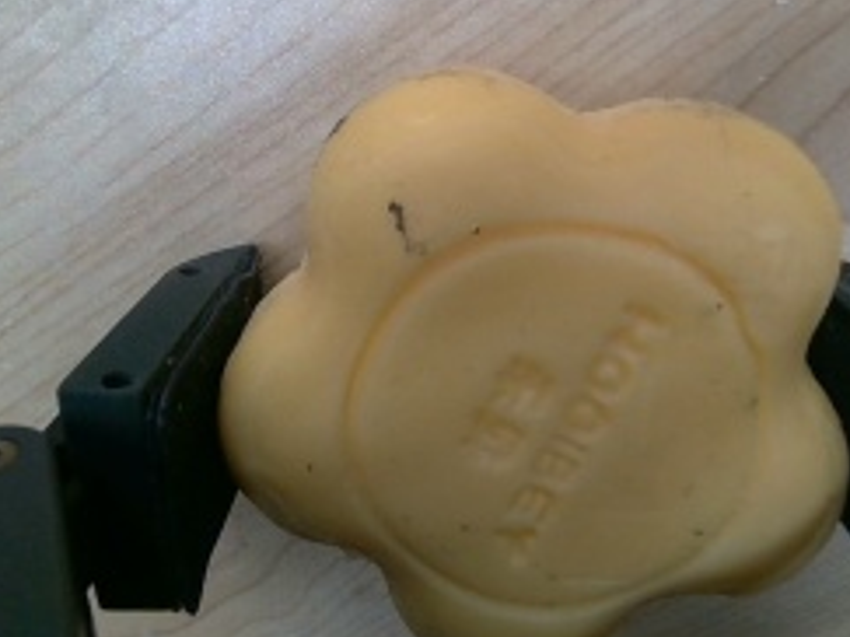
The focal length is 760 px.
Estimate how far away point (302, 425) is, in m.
0.065
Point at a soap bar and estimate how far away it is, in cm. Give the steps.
Pixel: (526, 414)
Edges: (225, 372), (809, 372)
Span in pixels = 809 - 225 = 584 px
True span: about 5.2 cm
Distance from the camera = focal length * true span / span in pixels = 760 * 5.2 / 584 = 6.8 cm
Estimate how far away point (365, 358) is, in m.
0.063
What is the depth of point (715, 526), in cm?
6.5
